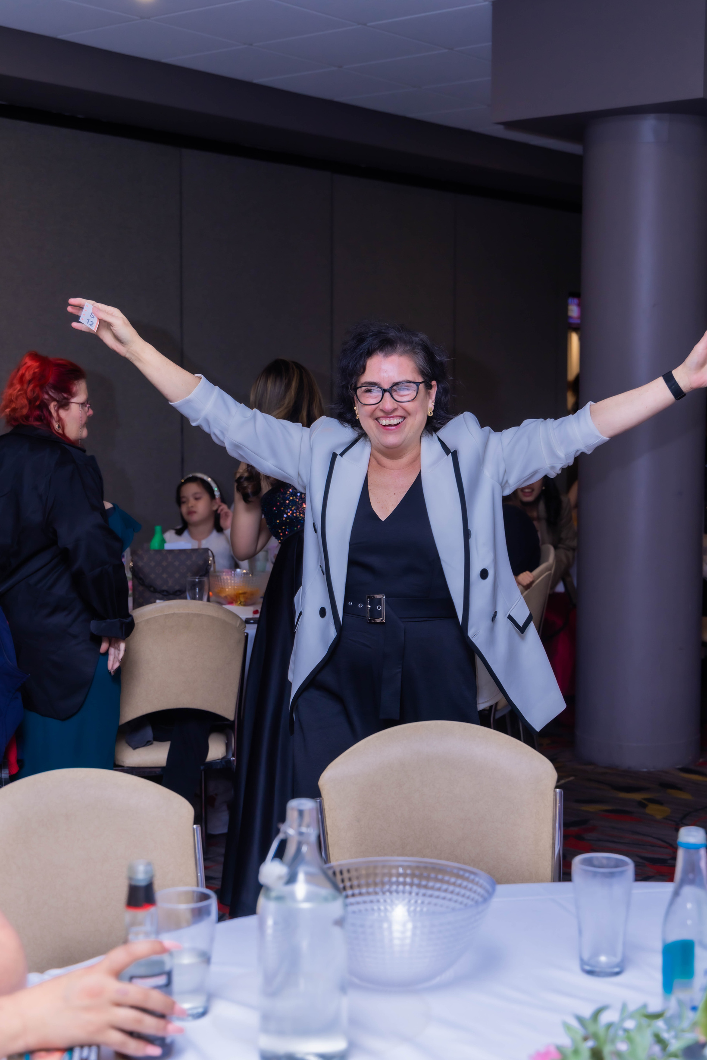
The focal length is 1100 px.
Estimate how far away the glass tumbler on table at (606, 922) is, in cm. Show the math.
Edges: (604, 853), (592, 974)
Actual size ≈ 15.8 cm
Size in pixels = √((604 − 592)² + (974 − 853)²) = 122 px
Distance from the camera = focal length × actual size / size in pixels = 1100 × 15.8 / 122 = 142.5 cm
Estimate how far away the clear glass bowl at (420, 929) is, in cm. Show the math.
Edges: (336, 883), (495, 884)
Actual size ≈ 19.4 cm
Size in pixels = √((495 − 336)² + (884 − 883)²) = 159 px
Distance from the camera = focal length × actual size / size in pixels = 1100 × 19.4 / 159 = 134.2 cm
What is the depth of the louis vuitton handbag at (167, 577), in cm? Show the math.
Edges: (130, 567), (212, 566)
Actual size ≈ 33.3 cm
Size in pixels = √((212 − 130)² + (567 − 566)²) = 82 px
Distance from the camera = focal length × actual size / size in pixels = 1100 × 33.3 / 82 = 446.7 cm
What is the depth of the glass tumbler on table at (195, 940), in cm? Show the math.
Edges: (189, 886), (189, 1017)
Actual size ≈ 15.5 cm
Size in pixels = 1017 − 886 = 131 px
Distance from the camera = focal length × actual size / size in pixels = 1100 × 15.5 / 131 = 130.2 cm
